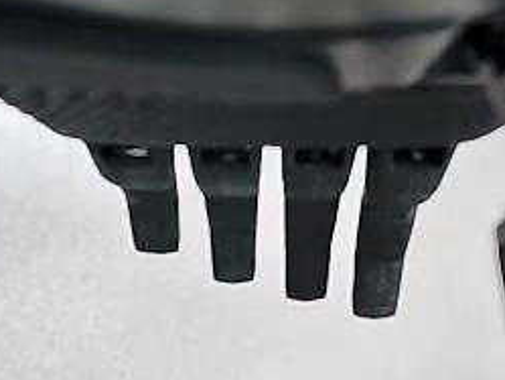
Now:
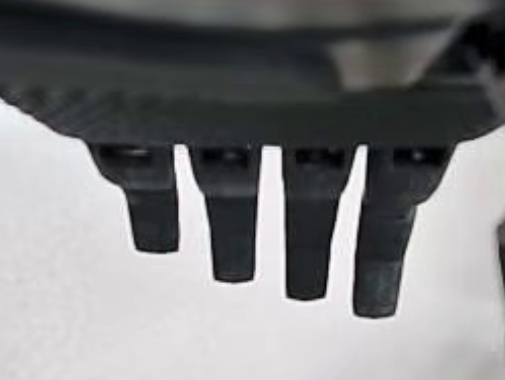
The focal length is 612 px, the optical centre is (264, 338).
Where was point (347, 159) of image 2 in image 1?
on the gripper
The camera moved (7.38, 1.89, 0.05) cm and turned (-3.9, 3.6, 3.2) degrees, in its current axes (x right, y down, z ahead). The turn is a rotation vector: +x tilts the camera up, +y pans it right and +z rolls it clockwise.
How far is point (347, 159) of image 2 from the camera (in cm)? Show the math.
In image 1: it moves with the camera, so can't triangulate
Depth by eye ≈ 10.5 cm
